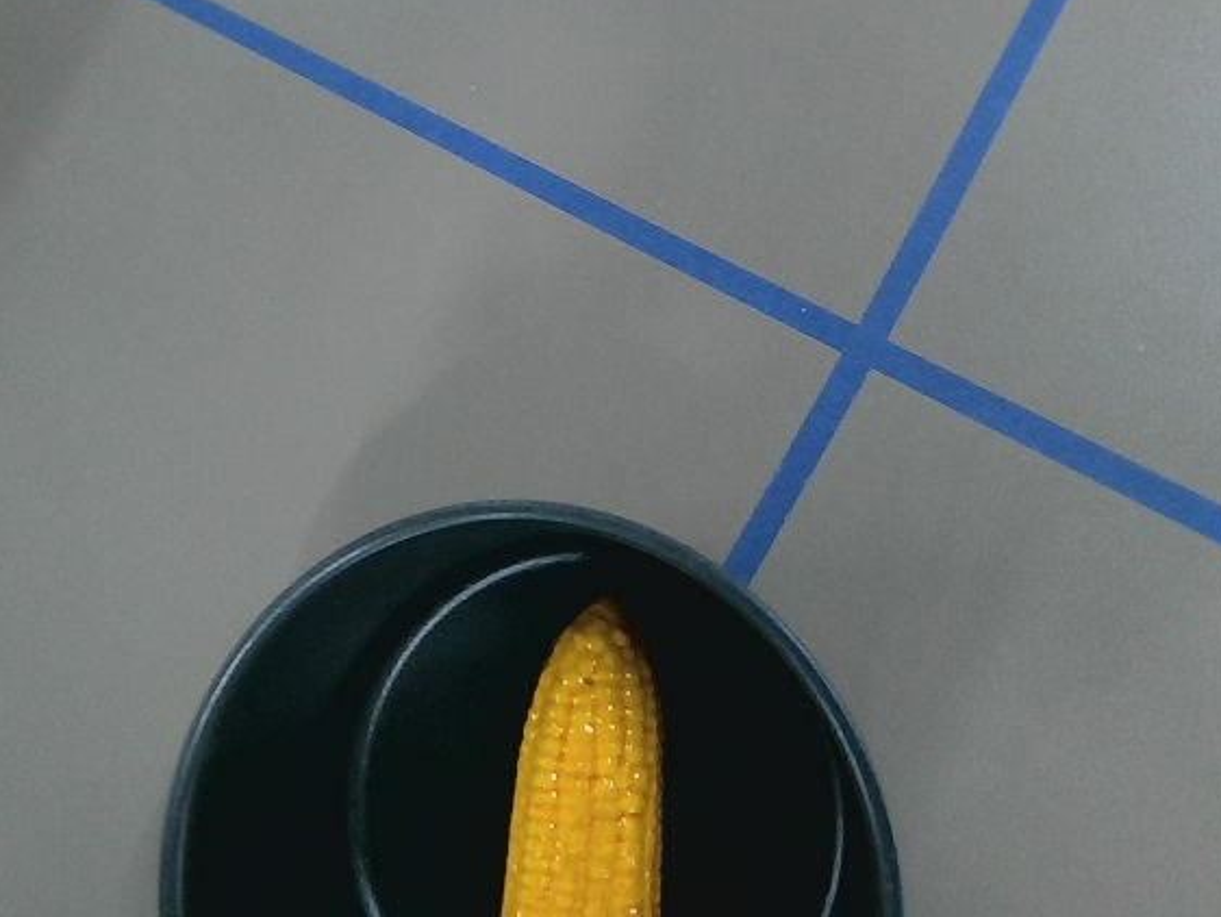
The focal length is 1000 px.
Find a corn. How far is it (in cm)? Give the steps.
Location: (583, 789)
Edges: (520, 757), (659, 761)
Apparent size = √((659 - 520)² + (761 - 757)²) = 139 px
True size ≈ 3.8 cm
Depth = focal length · true size / apparent size = 1000 · 3.8 / 139 = 27.3 cm
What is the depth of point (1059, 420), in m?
0.300
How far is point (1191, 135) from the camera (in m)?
0.305
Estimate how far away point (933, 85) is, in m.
0.324
